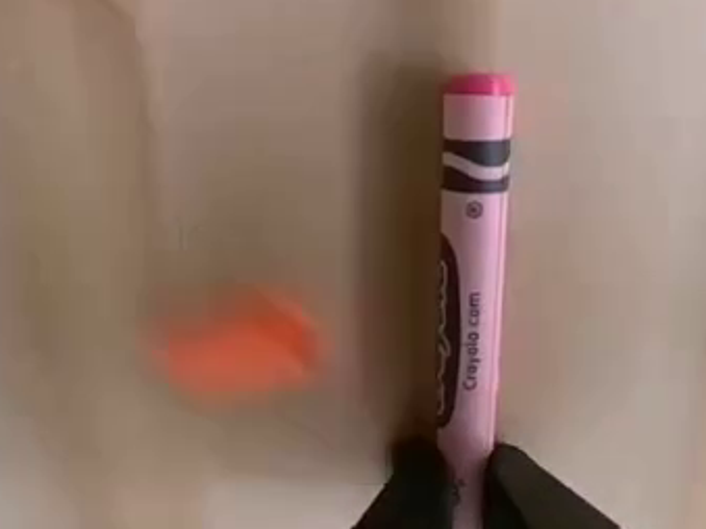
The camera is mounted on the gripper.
If I tell someone standing where the camera is to look left of the pink crayon at [469, 255] to find the orange fragment at [236, 342], is that correct advice?
Answer:
yes
For someone facing the camera, would it be right to tell them the orange fragment at [236, 342] is on their right compared to the pink crayon at [469, 255]?
Answer:
yes
Suppose the wrist-camera picture is spun 180 degrees. Of the orange fragment at [236, 342] or the pink crayon at [469, 255], which ends up closer to the image's bottom?
Answer:
the pink crayon
